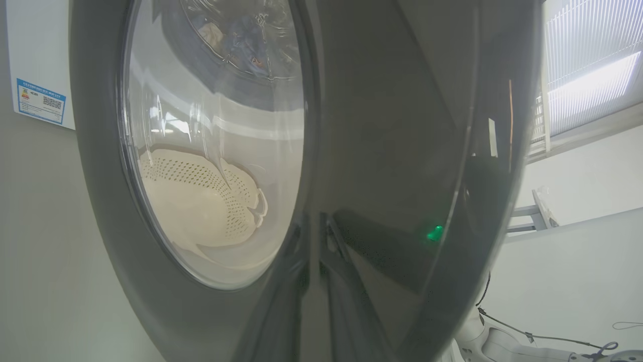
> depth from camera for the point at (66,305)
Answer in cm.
Estimated at 42.5 cm.
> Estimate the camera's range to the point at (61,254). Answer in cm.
Close to 45.2 cm.
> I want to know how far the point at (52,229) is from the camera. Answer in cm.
45.8 cm or so.
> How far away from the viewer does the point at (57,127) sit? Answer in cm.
It's 39.3 cm away.
